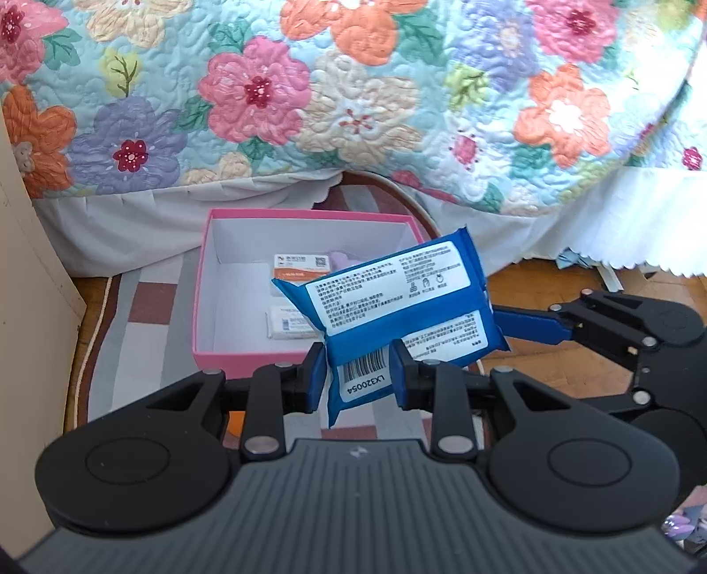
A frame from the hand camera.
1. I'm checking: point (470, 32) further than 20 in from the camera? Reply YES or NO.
NO
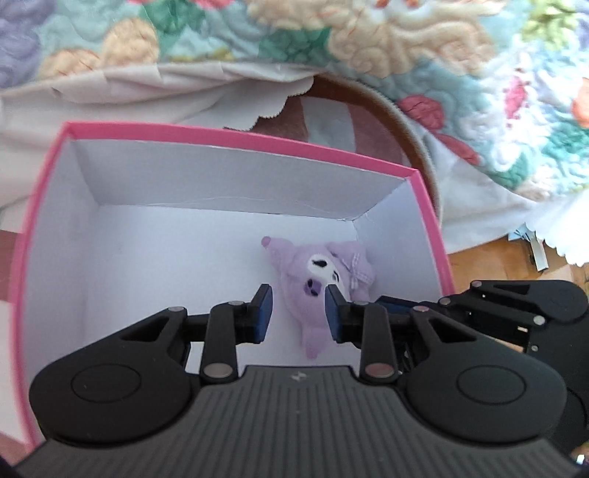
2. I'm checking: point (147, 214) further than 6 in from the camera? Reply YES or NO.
YES
